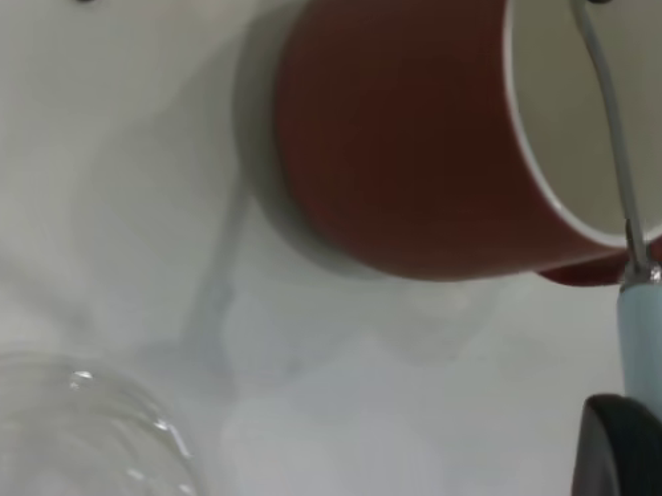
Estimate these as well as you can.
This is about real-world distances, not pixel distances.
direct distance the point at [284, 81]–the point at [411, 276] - 6.2 centimeters
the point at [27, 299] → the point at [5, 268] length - 0.9 centimeters
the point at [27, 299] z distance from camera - 19.5 centimeters
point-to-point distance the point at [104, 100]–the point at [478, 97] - 9.6 centimeters
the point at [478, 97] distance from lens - 16.6 centimeters
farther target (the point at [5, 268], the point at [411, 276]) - the point at [411, 276]
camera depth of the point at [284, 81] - 21.7 centimeters
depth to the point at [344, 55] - 19.5 centimeters
